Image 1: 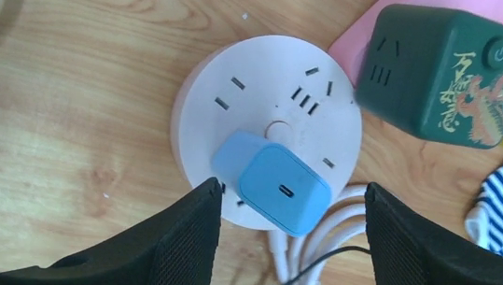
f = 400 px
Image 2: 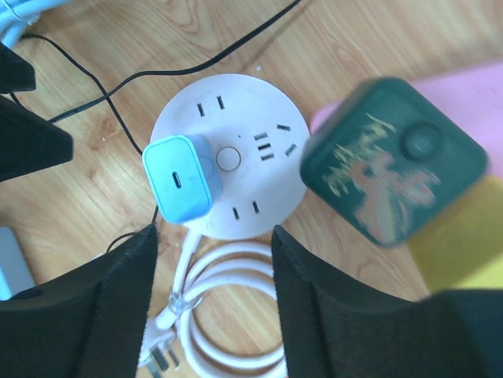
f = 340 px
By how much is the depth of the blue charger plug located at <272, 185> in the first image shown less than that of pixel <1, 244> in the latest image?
6.6 cm
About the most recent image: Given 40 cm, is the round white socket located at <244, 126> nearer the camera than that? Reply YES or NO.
YES
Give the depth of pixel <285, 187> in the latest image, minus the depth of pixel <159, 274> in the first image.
12.0 cm
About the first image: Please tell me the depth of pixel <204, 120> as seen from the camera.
about 19.5 cm
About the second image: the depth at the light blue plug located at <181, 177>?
about 16.4 cm
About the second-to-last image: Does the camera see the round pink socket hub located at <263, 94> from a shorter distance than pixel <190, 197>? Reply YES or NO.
NO
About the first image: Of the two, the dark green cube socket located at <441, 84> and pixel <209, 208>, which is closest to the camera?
pixel <209, 208>
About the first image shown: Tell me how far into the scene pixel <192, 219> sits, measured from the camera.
about 11.1 cm
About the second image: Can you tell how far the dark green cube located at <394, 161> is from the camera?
about 13.9 cm
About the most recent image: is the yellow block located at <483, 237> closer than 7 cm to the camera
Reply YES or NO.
NO
